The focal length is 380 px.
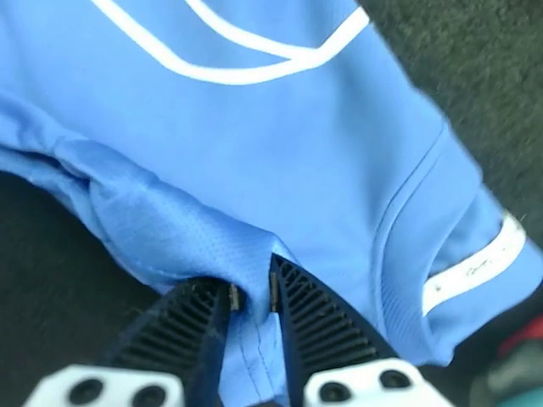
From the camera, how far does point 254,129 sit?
13.9 cm

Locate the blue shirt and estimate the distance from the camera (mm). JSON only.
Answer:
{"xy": [280, 153], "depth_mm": 141}

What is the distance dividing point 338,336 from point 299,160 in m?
0.07

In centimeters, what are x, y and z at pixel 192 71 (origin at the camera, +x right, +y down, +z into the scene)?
(-2.6, -4.4, 13.4)

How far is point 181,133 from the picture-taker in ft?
0.45

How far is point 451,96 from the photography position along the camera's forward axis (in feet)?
0.46

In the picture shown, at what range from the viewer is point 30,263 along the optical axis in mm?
163

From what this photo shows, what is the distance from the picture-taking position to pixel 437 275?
14.7cm

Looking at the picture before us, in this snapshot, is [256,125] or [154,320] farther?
[256,125]

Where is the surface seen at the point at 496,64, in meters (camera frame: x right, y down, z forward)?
(0.081, -0.047, 0.137)

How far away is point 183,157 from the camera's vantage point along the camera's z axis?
0.447 feet

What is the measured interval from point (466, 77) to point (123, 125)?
0.12 m

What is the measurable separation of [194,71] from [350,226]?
0.262ft

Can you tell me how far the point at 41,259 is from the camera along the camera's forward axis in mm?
162

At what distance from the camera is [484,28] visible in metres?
0.13

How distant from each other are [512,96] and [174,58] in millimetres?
122

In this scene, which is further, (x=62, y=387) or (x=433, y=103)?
(x=433, y=103)

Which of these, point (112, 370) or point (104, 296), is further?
point (104, 296)
